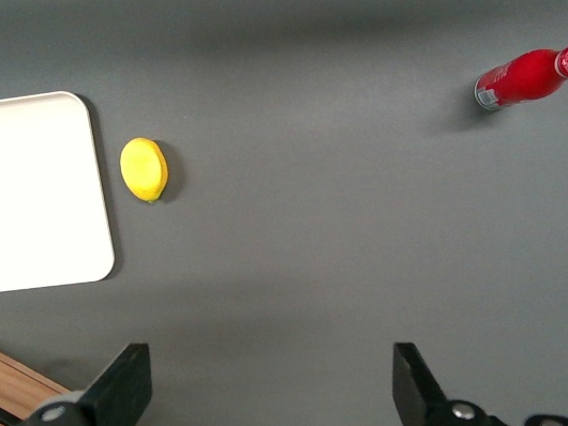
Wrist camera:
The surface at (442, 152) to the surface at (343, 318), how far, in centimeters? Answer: I'd say 27.3 centimeters.
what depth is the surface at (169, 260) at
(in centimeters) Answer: I'd estimate 60.0 centimeters.
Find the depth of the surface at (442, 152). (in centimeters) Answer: 56.2 centimeters from the camera.
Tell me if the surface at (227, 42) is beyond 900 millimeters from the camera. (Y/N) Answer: N
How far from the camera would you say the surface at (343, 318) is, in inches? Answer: About 23.6 inches.
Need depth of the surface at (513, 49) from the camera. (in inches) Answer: The camera is 21.3 inches from the surface at (513, 49).
